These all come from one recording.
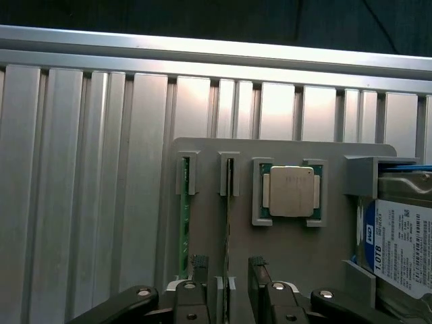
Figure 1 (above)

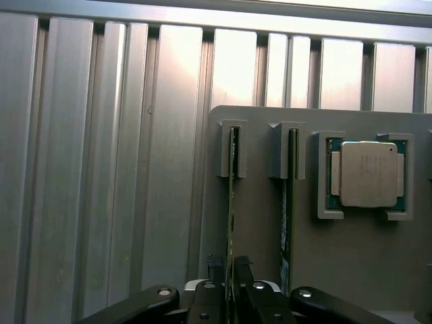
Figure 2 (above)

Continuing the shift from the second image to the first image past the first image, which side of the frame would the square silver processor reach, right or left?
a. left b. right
a.
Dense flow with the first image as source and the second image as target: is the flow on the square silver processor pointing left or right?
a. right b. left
a.
